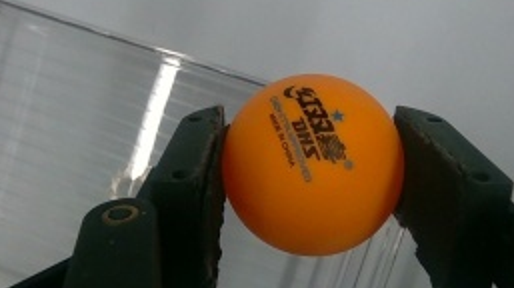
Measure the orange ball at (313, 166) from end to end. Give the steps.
Actual size ≈ 3.1 cm
Edges: (313, 75), (313, 255)
Apparent size = 255 - 75 = 180 px
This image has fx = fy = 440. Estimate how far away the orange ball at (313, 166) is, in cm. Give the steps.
Distance = focal length * actual size / apparent size = 440 * 3.1 / 180 = 7.6 cm
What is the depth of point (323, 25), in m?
0.238
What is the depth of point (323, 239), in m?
0.073
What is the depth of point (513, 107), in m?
0.228
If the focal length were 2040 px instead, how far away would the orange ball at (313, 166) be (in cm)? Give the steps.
Distance = focal length * actual size / apparent size = 2040 * 3.1 / 180 = 35.1 cm
